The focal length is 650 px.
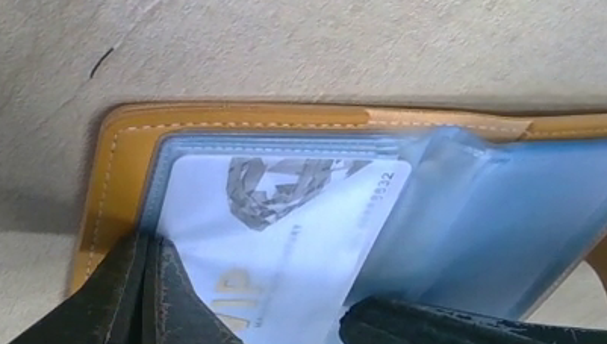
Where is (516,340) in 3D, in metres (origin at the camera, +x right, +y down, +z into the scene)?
(0.049, 0.040, 0.168)

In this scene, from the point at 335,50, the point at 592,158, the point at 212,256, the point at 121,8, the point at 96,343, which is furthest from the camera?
the point at 592,158

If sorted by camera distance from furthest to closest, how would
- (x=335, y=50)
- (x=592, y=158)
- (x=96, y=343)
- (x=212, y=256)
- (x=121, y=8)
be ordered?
(x=592, y=158) > (x=212, y=256) > (x=335, y=50) > (x=121, y=8) > (x=96, y=343)

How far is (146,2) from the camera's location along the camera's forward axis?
0.10 meters

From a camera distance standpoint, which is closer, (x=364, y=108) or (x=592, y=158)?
(x=364, y=108)

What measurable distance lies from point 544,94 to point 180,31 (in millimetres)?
98

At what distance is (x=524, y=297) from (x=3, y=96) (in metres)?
0.17

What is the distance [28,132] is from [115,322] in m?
0.04

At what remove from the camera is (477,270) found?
7.92 inches

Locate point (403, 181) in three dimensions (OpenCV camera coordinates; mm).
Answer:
(23, 2, 163)

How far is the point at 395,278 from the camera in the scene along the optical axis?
187 mm

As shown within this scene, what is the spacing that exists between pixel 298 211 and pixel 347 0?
0.172 feet

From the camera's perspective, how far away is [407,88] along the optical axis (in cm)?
14.9

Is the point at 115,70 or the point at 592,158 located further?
the point at 592,158

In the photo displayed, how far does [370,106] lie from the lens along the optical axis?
14.8 cm

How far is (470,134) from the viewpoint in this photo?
16.7 centimetres

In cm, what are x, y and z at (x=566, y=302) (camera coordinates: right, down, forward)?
(10.4, 5.2, 28.9)

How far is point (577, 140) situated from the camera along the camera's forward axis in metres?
0.19

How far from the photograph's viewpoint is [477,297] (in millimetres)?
212

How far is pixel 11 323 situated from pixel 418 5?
0.12 metres

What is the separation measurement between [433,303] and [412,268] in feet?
0.07

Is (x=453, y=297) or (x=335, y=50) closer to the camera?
(x=335, y=50)

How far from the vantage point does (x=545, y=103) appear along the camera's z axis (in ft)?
0.57
